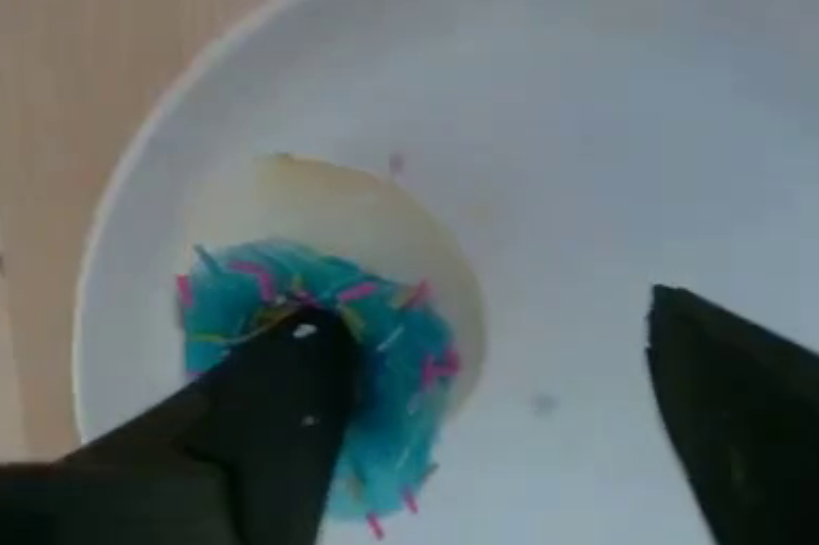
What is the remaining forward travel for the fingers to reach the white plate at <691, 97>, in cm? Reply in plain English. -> Only counting the approach direction, the white plate at <691, 97> is forward of the fingertip plane by 2.1 cm.
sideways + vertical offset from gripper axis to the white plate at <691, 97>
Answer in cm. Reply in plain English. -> In the tool frame, pointing the fingers straight at the white plate at <691, 97> calls for a shift of 3.5 cm right and 2.9 cm up.
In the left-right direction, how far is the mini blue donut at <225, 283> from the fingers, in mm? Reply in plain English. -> I need to move sideways to line up with the mini blue donut at <225, 283>, and the move is 49 mm left.
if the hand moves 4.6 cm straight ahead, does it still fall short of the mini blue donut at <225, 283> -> No.
